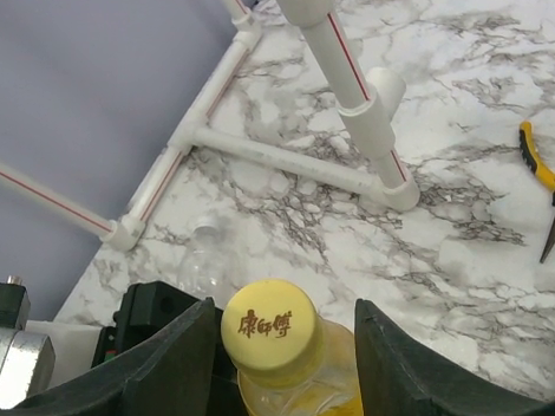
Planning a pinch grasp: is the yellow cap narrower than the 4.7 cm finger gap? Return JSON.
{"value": true}
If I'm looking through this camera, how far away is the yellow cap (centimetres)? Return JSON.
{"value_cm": 13.4}
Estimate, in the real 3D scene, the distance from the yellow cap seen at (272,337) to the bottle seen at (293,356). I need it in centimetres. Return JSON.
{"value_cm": 0.9}
